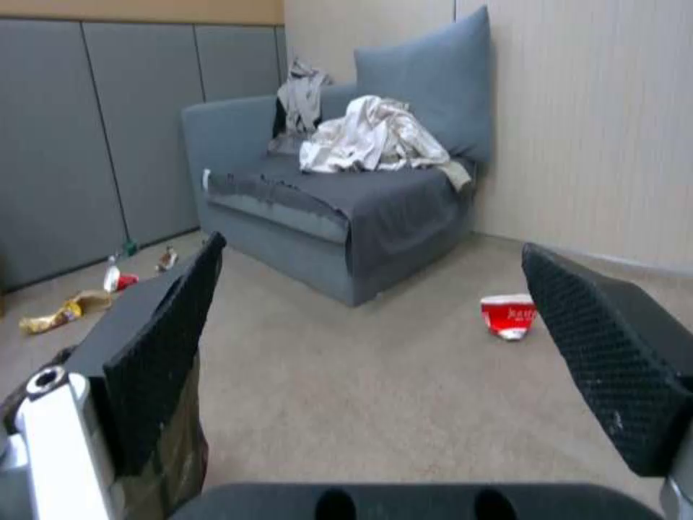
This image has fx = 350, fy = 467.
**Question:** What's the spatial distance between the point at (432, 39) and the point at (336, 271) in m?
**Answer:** Approx. 0.82 m

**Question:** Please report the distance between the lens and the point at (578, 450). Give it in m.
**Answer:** Approx. 0.62 m

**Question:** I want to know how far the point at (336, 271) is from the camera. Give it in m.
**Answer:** Approx. 1.15 m

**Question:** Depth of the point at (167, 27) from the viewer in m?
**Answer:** Approx. 1.82 m

